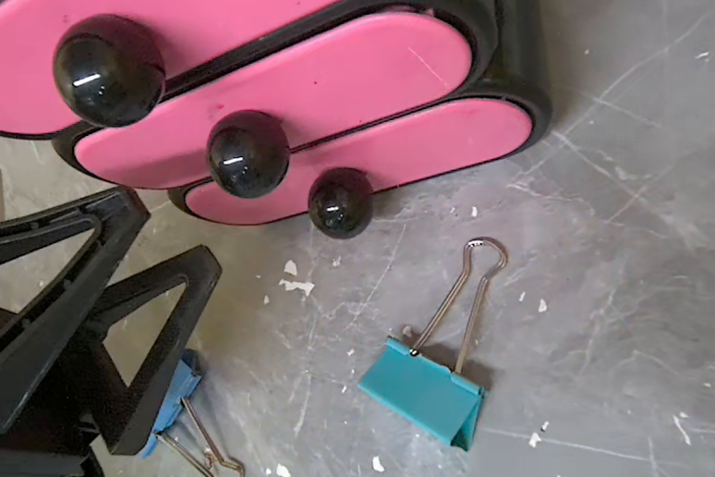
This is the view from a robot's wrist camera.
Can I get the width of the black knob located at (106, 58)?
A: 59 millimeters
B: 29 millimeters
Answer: B
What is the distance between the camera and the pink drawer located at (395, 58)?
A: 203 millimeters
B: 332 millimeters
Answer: A
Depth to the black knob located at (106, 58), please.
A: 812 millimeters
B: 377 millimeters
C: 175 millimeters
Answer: C
